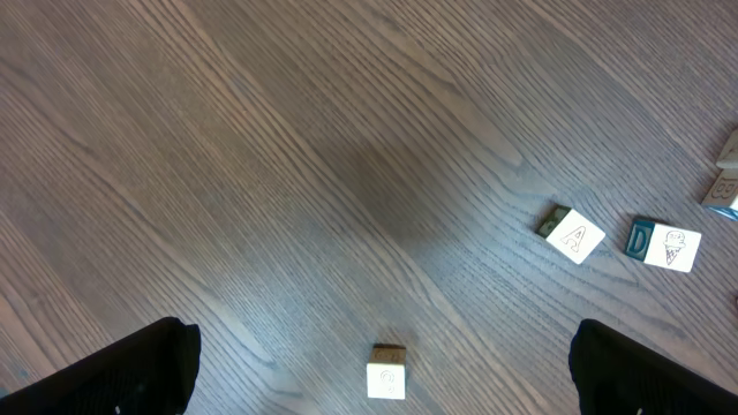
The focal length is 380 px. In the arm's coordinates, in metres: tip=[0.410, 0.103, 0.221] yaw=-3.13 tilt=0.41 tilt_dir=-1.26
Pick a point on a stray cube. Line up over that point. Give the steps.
Stray cube: at (385, 367)
Going straight down, the gripper lands at: (403, 231)
Error right in the image ≈ -0.011 m
Error up in the image ≈ -0.108 m
Image right, in the arm's axes = (cos(yaw), sin(yaw)) = (cos(-3.13), sin(-3.13)) = (-1.000, -0.012)
Image up, in the arm's axes = (-sin(yaw), cos(yaw)) = (0.012, -1.000)
Move = error right × image right + error up × image up = -0.011 × (-1.000, -0.012) + (-0.108) × (0.012, -1.000) = (0.010, 0.108) m
Goal = tip + move = (0.410, 0.103) + (0.010, 0.108) = (0.420, 0.211) m
Distance to move = √(0.010² + 0.108²) = 0.108 m
Lined up before moving (within 0.02 m)? 0.108 ≥ 0.02, so no
